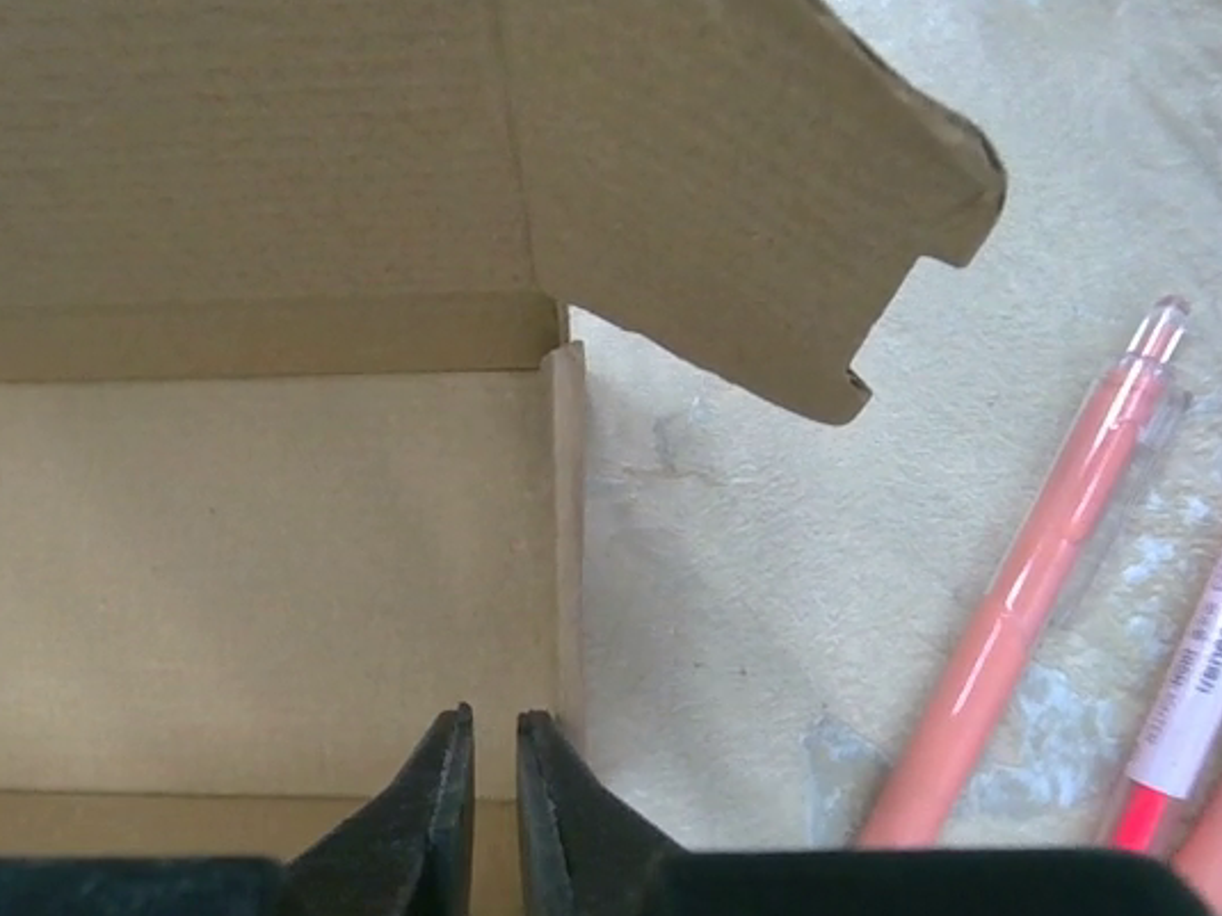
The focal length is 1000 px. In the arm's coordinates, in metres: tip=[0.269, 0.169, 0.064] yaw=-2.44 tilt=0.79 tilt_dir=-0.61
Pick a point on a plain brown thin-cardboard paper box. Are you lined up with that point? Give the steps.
Plain brown thin-cardboard paper box: pixel (124, 247)
Where the gripper would land if lowered vertically: (567, 649)
Error right in the image ≈ -0.044 m
Error up in the image ≈ 0.065 m
Image right, in the arm's axes = (cos(yaw), sin(yaw)) = (cos(-2.44), sin(-2.44)) = (-0.764, -0.645)
Image up, in the arm's axes = (-sin(yaw), cos(yaw)) = (0.645, -0.764)
Move = error right * image right + error up * image up = -0.044 * (-0.764, -0.645) + 0.065 * (0.645, -0.764) = (0.076, -0.021) m
Goal = tip + move = (0.269, 0.169) + (0.076, -0.021) = (0.345, 0.148) m
Length of the move = sqrt(0.076^2 + (-0.021)^2) = 0.079 m
Lined up (within 0.02 m)? 0.079 >= 0.02, so no
